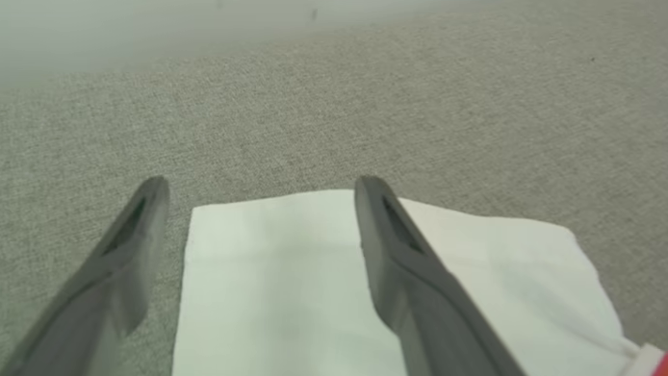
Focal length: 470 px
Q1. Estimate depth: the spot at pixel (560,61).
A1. 28.2 cm

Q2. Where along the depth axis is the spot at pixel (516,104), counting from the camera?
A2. 23.8 cm

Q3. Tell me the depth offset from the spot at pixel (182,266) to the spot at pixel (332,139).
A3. 5.6 cm

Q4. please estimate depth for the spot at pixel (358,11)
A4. 40.5 cm

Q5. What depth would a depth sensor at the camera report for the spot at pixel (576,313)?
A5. 15.8 cm

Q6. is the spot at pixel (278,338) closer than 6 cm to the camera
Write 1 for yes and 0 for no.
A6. 0

